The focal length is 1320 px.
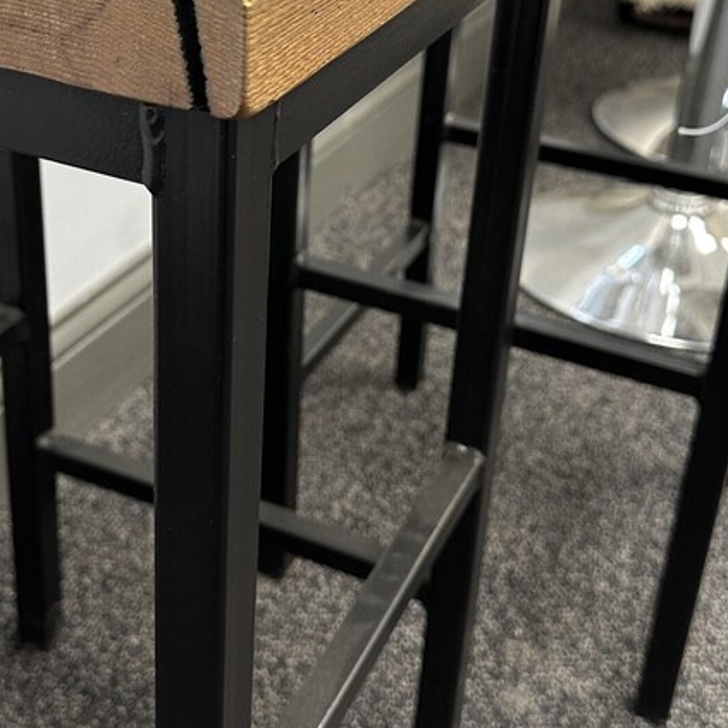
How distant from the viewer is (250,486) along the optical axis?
0.45 m

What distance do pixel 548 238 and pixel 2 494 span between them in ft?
2.38

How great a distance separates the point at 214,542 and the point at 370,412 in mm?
838

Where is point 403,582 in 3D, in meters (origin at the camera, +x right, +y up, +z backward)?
(0.02, -0.11, -0.70)

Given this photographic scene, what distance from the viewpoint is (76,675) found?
967 millimetres

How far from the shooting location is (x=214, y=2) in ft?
1.11

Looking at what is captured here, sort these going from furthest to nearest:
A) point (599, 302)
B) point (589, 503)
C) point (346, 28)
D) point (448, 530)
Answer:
point (599, 302)
point (589, 503)
point (448, 530)
point (346, 28)

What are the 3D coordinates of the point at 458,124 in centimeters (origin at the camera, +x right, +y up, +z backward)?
(9, 22, -117)

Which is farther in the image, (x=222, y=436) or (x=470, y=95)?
(x=470, y=95)

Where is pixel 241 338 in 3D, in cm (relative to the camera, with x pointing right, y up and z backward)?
(-4, 1, -41)

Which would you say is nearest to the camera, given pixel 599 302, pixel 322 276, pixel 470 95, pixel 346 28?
pixel 346 28

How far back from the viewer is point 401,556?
0.71 m

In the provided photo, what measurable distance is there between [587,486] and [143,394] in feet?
1.40

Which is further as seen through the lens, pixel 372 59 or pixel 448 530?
pixel 448 530

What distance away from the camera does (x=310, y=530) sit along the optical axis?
773mm

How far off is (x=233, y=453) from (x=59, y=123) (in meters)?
0.12

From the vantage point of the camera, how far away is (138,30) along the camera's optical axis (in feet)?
1.15

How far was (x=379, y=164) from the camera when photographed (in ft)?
5.55

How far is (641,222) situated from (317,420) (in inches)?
20.7

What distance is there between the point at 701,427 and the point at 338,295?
0.91ft

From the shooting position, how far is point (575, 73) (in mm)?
2036

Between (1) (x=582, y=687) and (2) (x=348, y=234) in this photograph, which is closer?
(1) (x=582, y=687)

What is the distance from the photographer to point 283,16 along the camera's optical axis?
1.18ft
